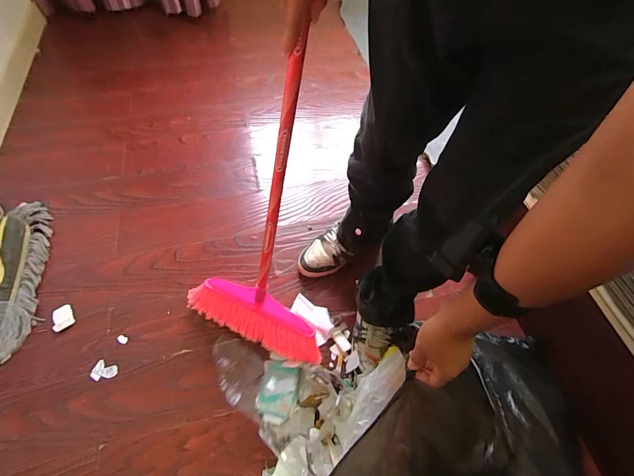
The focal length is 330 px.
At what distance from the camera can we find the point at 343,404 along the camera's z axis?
0.69m

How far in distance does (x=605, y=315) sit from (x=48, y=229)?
130.8 cm

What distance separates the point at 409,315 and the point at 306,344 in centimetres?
22.9

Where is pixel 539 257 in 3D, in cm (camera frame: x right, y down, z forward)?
(15.9, 1.4, 23.5)

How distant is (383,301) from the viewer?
641 millimetres

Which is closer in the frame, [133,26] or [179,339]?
[179,339]

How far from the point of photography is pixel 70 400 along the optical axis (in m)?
0.70

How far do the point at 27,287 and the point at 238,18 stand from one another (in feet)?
4.37

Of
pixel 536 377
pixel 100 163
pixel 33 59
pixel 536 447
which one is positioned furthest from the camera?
pixel 33 59

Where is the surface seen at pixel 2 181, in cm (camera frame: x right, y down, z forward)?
(-92.0, -16.4, 96.3)

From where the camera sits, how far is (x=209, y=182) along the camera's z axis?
3.363 feet

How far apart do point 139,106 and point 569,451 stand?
1533mm

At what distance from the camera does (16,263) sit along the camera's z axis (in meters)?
0.82

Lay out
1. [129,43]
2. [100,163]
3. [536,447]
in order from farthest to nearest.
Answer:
[129,43] → [100,163] → [536,447]

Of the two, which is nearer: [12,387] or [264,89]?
[12,387]

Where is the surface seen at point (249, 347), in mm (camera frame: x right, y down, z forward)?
(-157, 255, 767)

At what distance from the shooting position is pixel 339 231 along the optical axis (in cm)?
79.7

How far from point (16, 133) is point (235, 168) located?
0.73 metres

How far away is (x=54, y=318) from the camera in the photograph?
75.8 cm

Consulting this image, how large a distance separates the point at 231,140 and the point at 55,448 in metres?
0.91

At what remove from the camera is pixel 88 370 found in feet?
2.39

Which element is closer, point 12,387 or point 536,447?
point 536,447

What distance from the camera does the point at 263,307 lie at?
70.5cm
